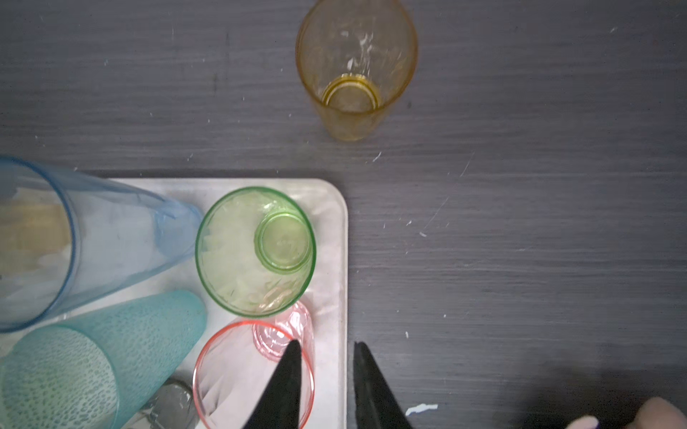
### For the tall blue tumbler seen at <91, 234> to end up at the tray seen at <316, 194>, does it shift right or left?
Right.

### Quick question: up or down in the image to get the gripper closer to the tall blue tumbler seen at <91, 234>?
Up.

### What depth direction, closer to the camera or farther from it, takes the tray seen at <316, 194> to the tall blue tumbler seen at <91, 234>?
Closer.

